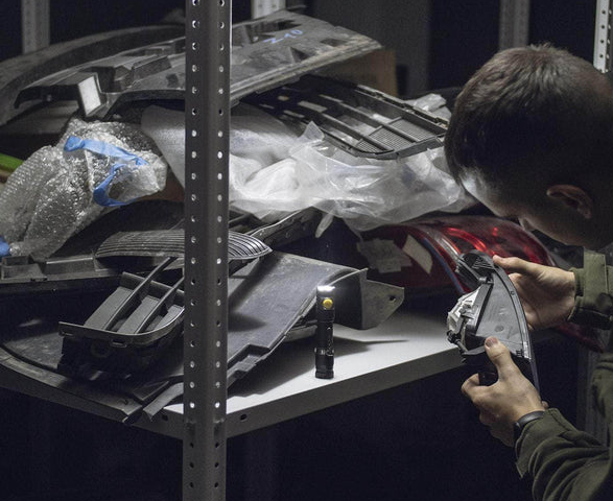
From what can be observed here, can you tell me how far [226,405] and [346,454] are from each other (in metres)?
1.08

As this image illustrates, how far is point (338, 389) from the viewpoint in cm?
151

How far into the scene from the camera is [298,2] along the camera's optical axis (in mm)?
2943

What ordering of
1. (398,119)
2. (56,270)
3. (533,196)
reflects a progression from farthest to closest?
(398,119) > (56,270) > (533,196)

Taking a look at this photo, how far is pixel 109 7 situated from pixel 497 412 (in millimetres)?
1816

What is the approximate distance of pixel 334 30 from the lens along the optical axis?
2140 mm

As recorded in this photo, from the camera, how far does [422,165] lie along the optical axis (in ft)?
6.14

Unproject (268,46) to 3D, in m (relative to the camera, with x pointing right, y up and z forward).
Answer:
(-0.08, 0.42, 2.02)

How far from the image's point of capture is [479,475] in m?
2.34

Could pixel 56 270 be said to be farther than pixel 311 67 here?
No

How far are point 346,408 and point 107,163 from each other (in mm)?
974

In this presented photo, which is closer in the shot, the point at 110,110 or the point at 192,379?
the point at 192,379

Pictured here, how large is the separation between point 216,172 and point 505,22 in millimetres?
1712

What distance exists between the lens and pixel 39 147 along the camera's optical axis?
208 cm

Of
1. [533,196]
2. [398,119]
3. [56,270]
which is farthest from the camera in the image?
[398,119]

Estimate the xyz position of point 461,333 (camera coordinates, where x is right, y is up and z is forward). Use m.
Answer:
(0.23, -0.13, 1.49)

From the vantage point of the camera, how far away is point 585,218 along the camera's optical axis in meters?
1.24

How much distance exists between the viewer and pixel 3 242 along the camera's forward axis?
1745mm

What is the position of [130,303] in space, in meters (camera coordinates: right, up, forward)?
(-0.26, -0.08, 1.47)

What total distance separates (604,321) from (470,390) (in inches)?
14.5

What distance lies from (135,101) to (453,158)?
30.7 inches

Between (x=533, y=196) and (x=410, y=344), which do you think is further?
(x=410, y=344)

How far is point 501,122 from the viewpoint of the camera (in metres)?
1.21
